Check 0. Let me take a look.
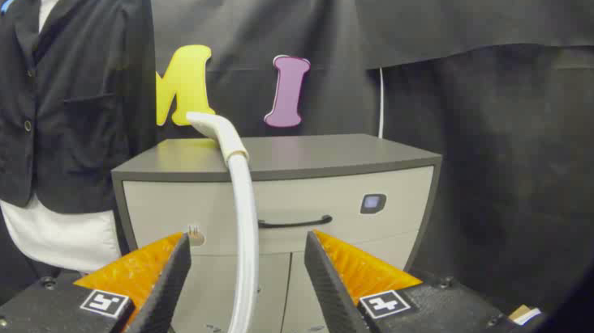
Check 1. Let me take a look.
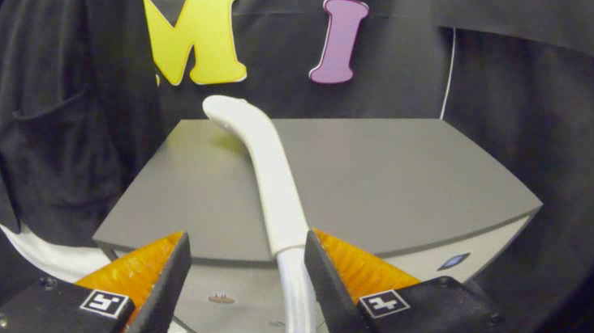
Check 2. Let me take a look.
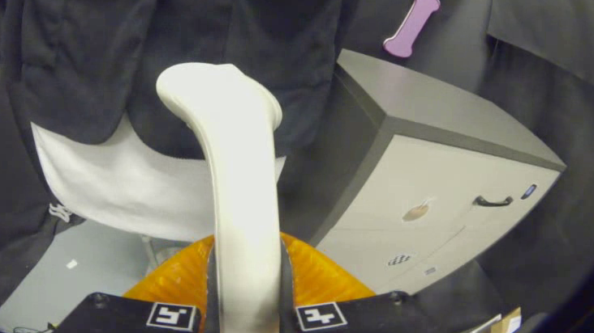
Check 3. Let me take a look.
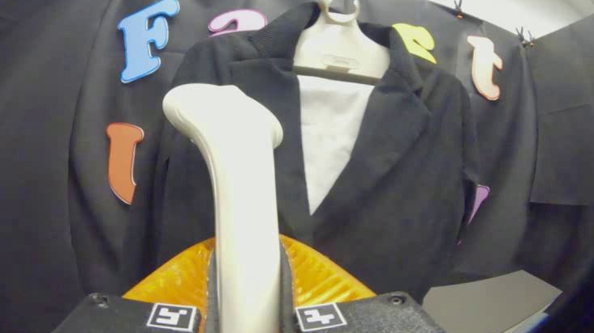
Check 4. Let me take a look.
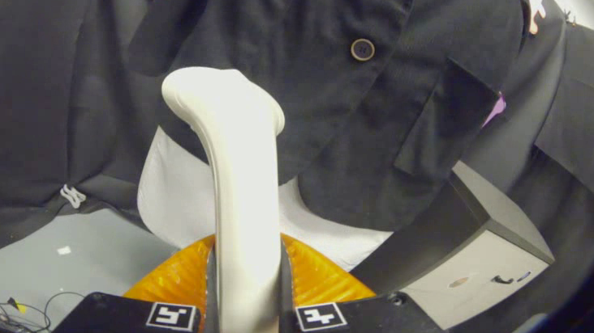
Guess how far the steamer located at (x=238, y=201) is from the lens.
The depth is 118 mm.
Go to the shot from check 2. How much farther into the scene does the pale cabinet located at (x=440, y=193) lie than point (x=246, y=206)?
155 mm.
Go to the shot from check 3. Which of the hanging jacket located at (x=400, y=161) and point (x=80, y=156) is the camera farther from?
That's point (x=80, y=156).
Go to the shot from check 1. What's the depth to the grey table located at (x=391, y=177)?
Looks like 296 mm.
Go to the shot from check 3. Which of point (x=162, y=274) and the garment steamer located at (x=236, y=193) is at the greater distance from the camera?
The garment steamer located at (x=236, y=193).
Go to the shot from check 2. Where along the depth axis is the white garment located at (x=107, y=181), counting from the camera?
255 mm, roughly.
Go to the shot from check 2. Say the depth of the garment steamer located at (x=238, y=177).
Approximately 121 mm.
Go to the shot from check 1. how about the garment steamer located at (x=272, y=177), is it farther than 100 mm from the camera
yes
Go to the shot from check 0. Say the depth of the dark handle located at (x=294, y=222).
About 387 mm from the camera.
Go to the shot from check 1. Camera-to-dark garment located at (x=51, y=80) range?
It's about 173 mm away.
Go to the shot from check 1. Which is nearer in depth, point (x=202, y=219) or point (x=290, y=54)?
Point (x=202, y=219), it seems.
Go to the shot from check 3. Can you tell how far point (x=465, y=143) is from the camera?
It's about 281 mm away.
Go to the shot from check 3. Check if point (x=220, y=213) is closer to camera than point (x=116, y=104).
yes
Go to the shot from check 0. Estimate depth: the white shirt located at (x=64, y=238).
Approximately 349 mm.
